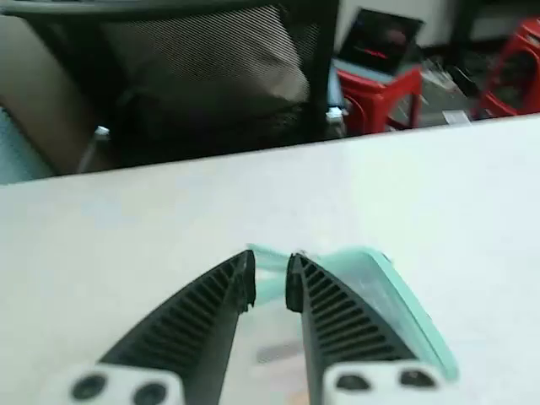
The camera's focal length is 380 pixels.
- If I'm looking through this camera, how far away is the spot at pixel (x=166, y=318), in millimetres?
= 97
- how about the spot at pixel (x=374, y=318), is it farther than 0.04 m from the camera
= Yes
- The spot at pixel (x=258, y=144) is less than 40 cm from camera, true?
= No
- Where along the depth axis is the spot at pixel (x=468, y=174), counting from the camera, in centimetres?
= 42.7
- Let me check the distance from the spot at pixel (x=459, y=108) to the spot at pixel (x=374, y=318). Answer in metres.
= 1.663
